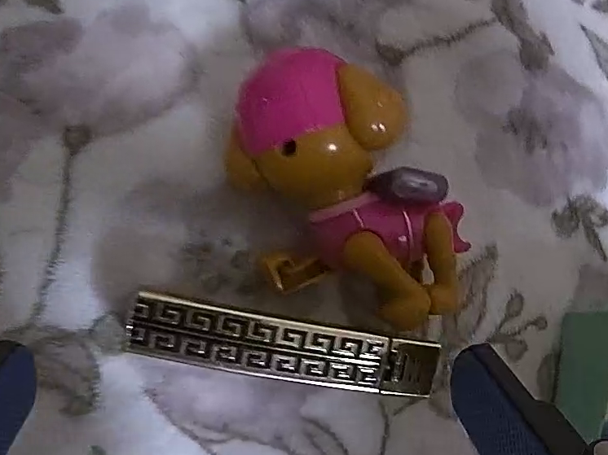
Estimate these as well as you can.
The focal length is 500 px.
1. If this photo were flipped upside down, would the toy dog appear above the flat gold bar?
no
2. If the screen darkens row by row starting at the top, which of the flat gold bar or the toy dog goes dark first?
the toy dog
